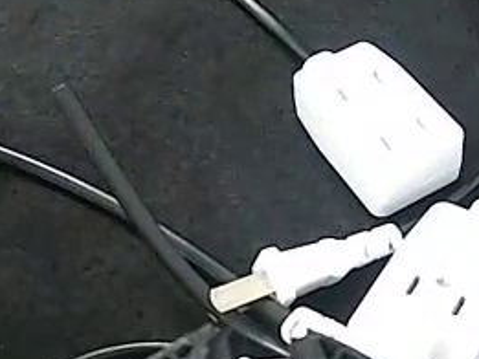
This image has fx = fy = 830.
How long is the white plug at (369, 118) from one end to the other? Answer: 5.4 centimetres
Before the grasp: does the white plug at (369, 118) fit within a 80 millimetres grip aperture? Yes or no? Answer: yes
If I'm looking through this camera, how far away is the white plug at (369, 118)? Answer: 22.8 centimetres
